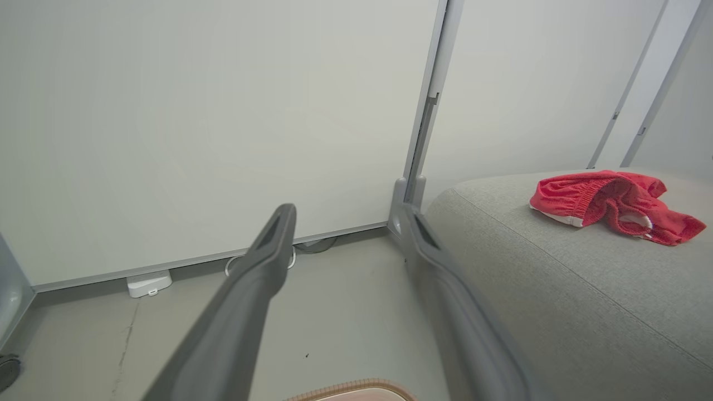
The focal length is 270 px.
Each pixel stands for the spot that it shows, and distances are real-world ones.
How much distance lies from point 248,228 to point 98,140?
0.353m

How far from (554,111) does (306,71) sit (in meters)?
0.964

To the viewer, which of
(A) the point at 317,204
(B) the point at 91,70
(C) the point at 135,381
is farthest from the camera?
(A) the point at 317,204

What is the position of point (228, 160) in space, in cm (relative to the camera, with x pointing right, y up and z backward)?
(-28.7, 7.1, -61.1)

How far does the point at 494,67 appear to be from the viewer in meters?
0.808

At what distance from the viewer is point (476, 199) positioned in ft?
1.802

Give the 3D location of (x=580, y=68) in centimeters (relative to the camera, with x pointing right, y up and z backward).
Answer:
(82.0, 44.9, -95.9)

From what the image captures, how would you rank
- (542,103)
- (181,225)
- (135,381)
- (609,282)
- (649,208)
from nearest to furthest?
(609,282)
(649,208)
(135,381)
(181,225)
(542,103)

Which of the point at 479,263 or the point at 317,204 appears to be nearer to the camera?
the point at 479,263

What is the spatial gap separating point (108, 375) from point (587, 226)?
2.962 ft

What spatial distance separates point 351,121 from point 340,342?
1.737 feet

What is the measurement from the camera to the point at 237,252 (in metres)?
0.730

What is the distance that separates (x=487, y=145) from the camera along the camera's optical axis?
95.8 centimetres

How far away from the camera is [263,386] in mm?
505

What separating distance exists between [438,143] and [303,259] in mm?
557

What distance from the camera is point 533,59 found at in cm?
85.2

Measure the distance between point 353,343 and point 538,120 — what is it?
1007 millimetres

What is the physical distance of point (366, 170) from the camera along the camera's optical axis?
79.1 centimetres

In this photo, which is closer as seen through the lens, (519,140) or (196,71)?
(196,71)

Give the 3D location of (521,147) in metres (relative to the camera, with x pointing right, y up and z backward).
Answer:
(0.639, 0.170, -1.041)

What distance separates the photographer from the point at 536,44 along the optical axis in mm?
828

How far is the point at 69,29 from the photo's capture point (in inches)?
16.01

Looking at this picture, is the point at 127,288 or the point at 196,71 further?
the point at 127,288
